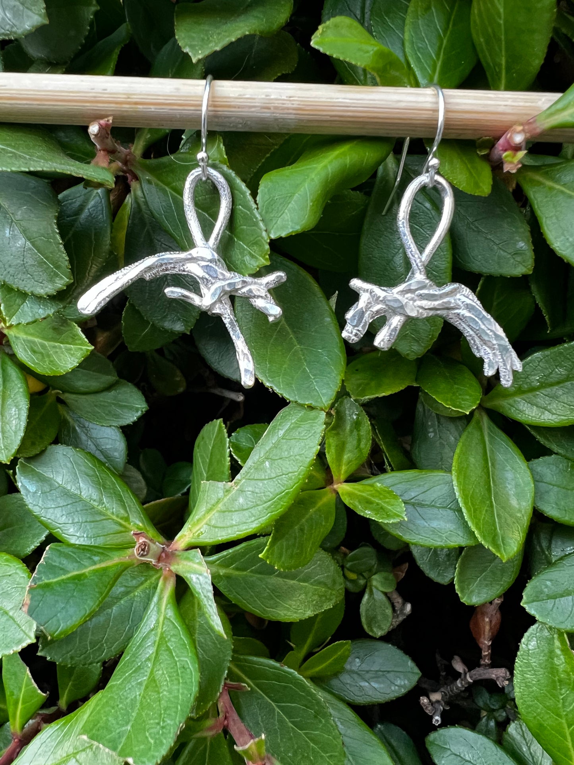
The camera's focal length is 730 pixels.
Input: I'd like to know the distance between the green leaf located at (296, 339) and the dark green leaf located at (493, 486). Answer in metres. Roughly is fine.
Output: approx 0.05 metres
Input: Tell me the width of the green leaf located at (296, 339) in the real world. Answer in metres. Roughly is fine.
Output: Roughly 0.02 metres.
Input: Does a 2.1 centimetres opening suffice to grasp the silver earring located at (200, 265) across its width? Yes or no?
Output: No.
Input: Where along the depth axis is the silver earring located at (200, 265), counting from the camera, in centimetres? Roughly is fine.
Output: 14 centimetres or so.
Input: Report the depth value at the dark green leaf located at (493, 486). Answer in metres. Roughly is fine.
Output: The camera is 0.15 metres from the dark green leaf located at (493, 486).
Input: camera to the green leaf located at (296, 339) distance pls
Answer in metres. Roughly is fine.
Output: 0.15 metres or so.
